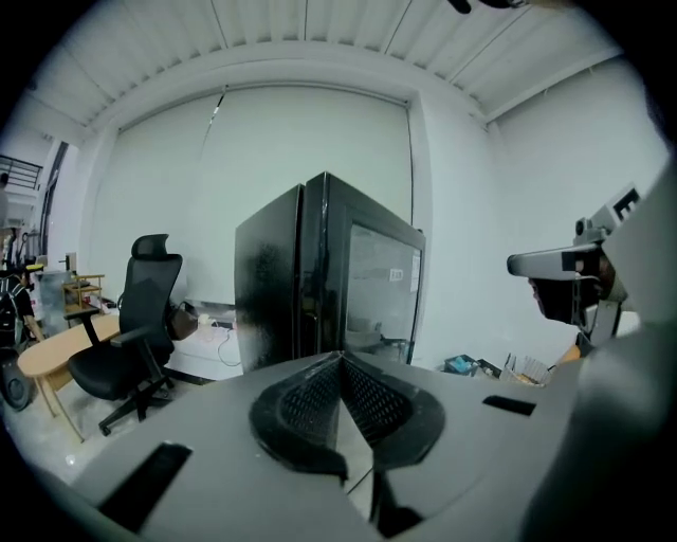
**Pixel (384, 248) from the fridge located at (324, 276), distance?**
104 millimeters

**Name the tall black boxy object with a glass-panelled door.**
A small fridge

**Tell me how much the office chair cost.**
Can't tell from the photo

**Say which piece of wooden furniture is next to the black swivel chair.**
A light wooden table

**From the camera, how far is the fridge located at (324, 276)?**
148 millimeters

